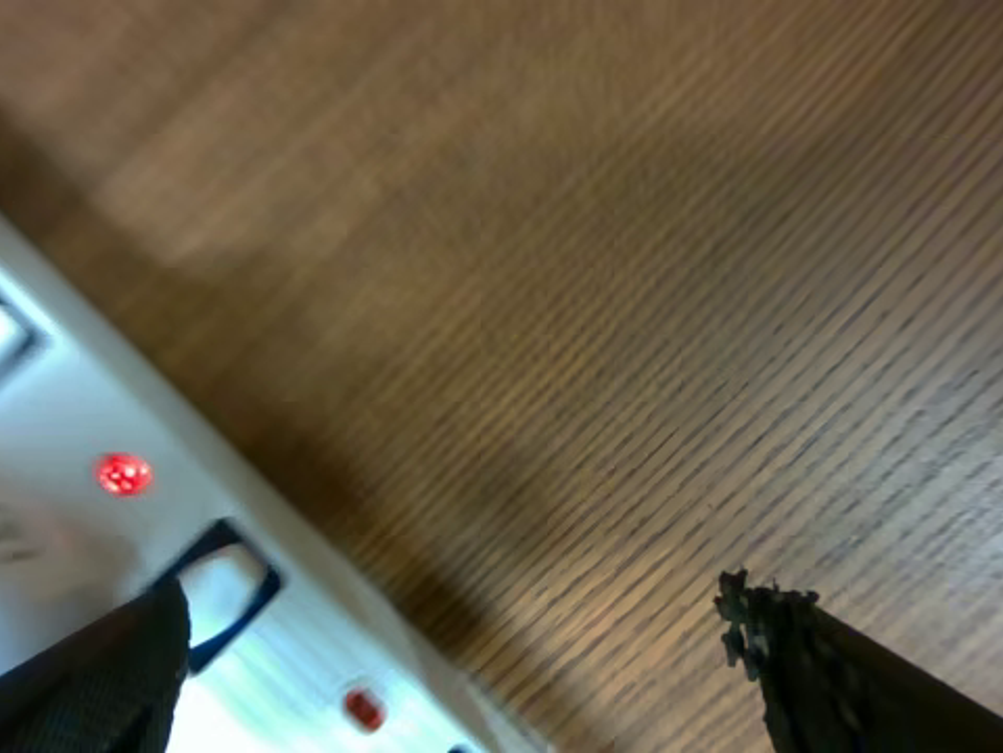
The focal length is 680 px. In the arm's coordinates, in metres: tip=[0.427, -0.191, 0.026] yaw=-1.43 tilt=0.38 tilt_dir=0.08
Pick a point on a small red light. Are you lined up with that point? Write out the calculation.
Small red light: pixel (366, 712)
Where the gripper would land: (469, 551)
Offset right in the picture ≈ -0.017 m
Offset up in the picture ≈ -0.021 m
Picture right, in the arm's axes = (cos(yaw), sin(yaw)) = (cos(-1.43), sin(-1.43)) = (0.140, -0.990)
Picture up, in the arm's axes = (-sin(yaw), cos(yaw)) = (0.990, 0.140)
Move = offset right · picture right + offset up · picture up = -0.017 · (0.140, -0.990) + (-0.021) · (0.990, 0.140) = (-0.023, 0.014) m
Goal = tip + move = (0.427, -0.191) + (-0.023, 0.014) = (0.404, -0.177) m
Distance to move = √((-0.023)² + 0.014²) = 0.027 m
Lined up (within 0.02 m)? 0.027 ≥ 0.02, so no
